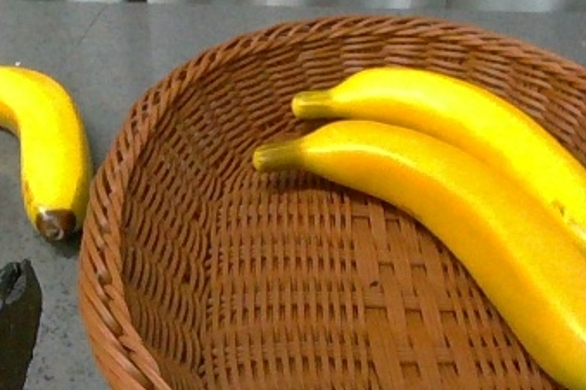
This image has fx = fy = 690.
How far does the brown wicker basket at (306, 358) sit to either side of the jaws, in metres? Roughly 0.018 metres right.
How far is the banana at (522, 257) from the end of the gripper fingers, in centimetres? The gap is 20.5 centimetres.
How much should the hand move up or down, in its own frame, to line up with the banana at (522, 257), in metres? Move 0.115 metres down.
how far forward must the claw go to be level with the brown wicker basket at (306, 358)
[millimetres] Approx. 113 millimetres.
